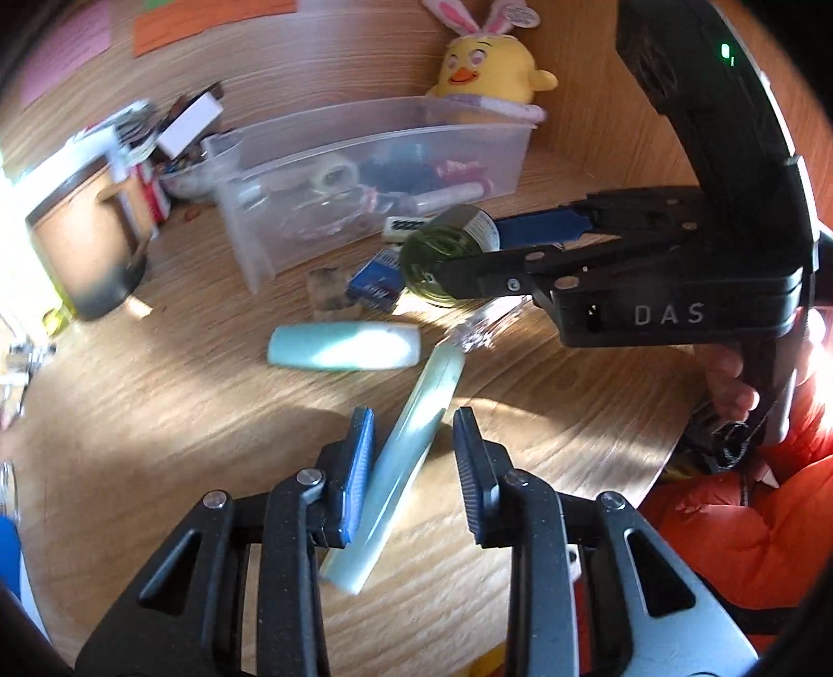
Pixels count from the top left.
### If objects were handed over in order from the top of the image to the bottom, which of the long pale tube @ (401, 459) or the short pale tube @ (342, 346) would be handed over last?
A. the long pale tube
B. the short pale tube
A

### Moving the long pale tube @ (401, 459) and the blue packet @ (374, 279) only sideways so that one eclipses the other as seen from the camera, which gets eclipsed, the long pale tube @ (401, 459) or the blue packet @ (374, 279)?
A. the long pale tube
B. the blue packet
B

